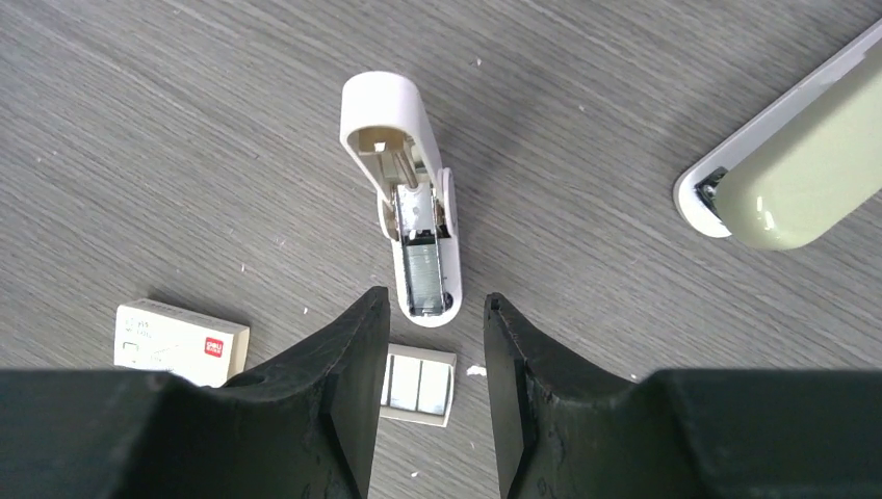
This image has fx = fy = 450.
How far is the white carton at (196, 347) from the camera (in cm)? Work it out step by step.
Physical size ≈ 5.8 cm
Edge pixels: (115, 328), (245, 359)
Size in the image = √((245 − 115)² + (359 − 328)²) = 134 px
Depth = focal length × physical size / size in the image = 450 × 5.8 / 134 = 19.5 cm
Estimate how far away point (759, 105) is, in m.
0.171
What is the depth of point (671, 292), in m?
0.187
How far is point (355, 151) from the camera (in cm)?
12.9
